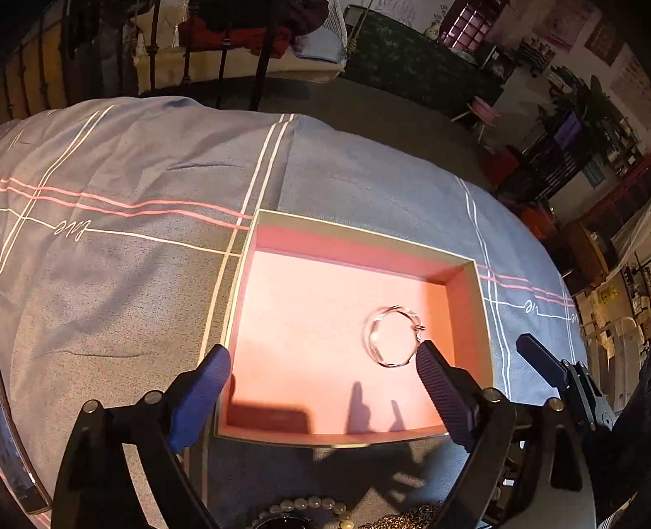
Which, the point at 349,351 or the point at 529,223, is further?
the point at 529,223

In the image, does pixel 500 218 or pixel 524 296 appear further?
pixel 500 218

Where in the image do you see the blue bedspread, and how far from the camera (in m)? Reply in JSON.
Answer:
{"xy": [116, 265], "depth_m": 0.163}

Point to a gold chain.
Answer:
[406,520]

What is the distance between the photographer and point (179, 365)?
149 millimetres

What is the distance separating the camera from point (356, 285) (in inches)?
8.70

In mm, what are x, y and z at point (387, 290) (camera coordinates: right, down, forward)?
(57, 24, 227)

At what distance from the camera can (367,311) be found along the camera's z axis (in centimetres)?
21.2

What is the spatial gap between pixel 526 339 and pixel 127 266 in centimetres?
32.6

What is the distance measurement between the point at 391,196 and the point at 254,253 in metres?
0.181

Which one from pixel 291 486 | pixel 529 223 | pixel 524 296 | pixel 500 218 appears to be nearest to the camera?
pixel 291 486

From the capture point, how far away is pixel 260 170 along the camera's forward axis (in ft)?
0.855

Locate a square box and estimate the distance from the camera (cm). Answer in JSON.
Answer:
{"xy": [348, 261], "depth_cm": 22.3}

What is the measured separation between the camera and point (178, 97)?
305mm

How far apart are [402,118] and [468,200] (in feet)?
5.823

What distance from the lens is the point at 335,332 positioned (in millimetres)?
195

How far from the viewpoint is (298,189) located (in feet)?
0.851

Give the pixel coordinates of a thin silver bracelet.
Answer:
(393, 336)

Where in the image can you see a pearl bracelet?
(312, 503)

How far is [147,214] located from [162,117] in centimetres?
18.4

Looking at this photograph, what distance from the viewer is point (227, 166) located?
0.250 metres

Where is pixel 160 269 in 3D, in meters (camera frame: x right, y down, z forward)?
(-0.134, 0.003, 0.177)
